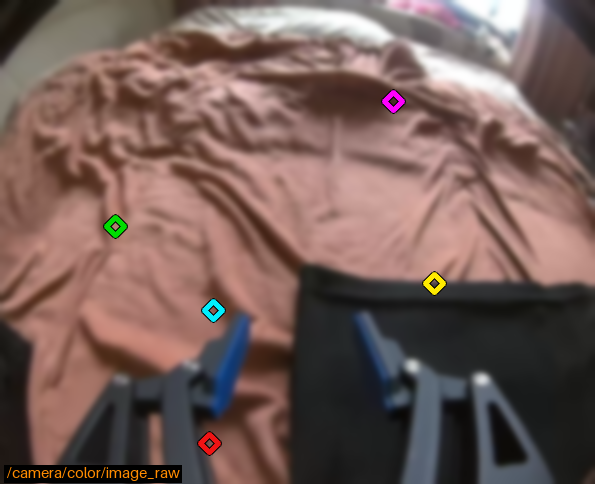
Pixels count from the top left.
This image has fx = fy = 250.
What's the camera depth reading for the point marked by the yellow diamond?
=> 166 millimeters
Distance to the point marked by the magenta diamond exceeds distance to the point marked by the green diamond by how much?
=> 111 millimeters
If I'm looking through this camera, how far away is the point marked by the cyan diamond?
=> 165 millimeters
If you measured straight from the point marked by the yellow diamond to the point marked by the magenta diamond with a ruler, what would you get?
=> 295 millimeters
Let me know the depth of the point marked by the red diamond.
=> 109 millimeters
